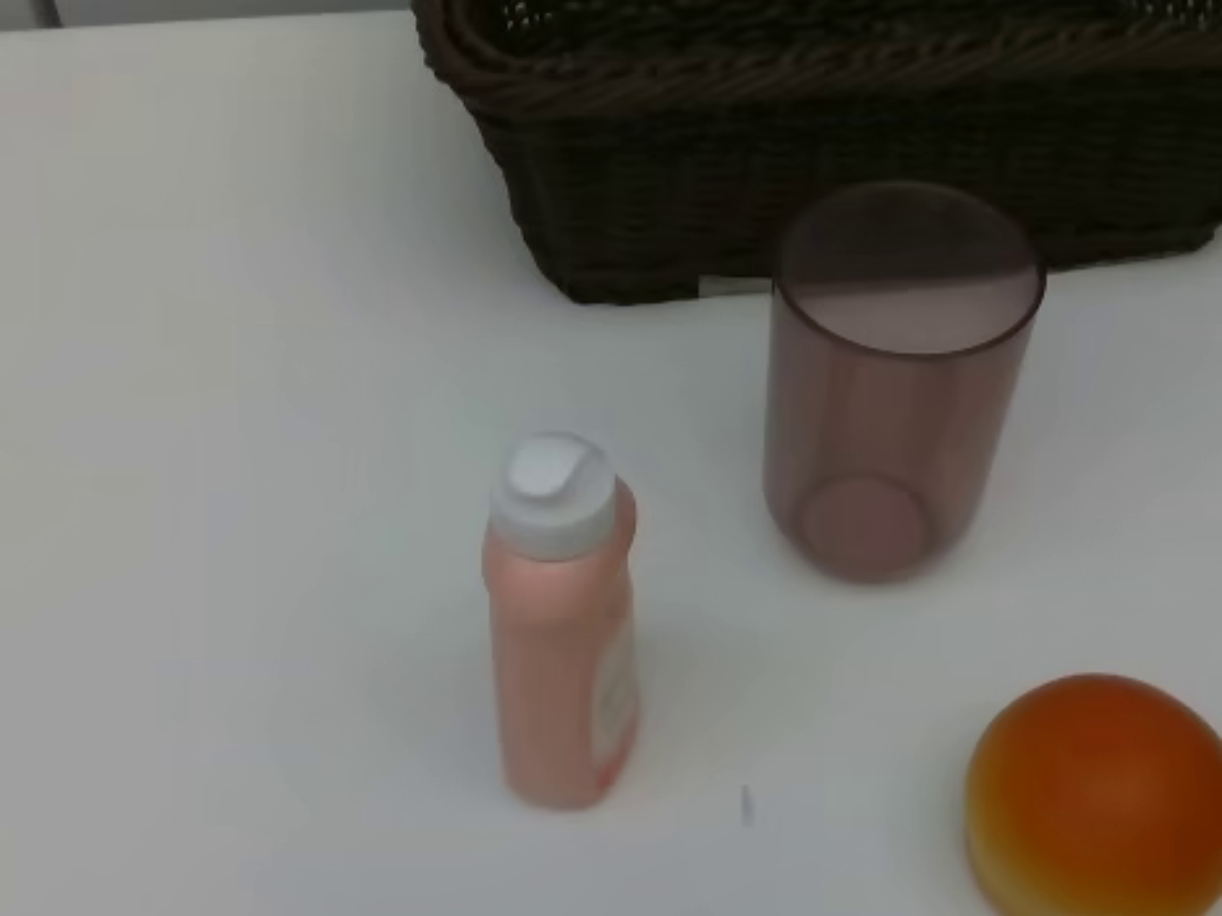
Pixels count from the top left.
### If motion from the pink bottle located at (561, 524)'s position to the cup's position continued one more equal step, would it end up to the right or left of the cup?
right

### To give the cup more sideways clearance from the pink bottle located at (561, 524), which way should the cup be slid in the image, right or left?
right

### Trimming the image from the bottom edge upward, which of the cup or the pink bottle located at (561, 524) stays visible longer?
the cup

